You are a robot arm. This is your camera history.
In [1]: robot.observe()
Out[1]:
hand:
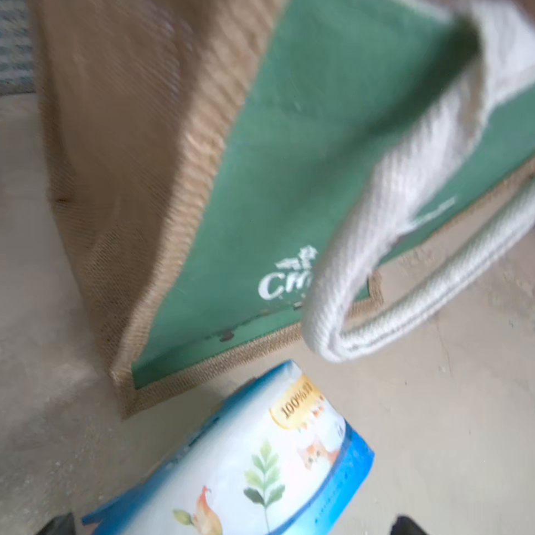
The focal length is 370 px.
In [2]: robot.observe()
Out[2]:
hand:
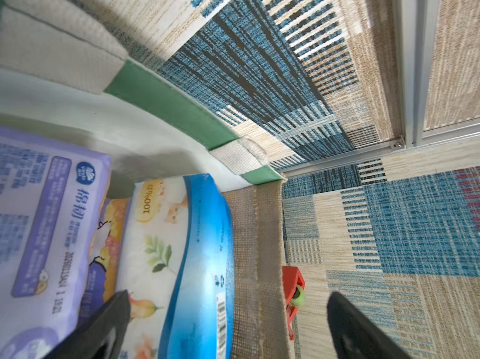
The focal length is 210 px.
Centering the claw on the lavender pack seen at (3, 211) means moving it 124 millimeters left and 15 millimeters up.
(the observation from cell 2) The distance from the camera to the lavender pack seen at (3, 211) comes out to 115 millimeters.
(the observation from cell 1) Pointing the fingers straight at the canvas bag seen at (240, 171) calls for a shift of 1 millimeter right and 71 millimeters up.
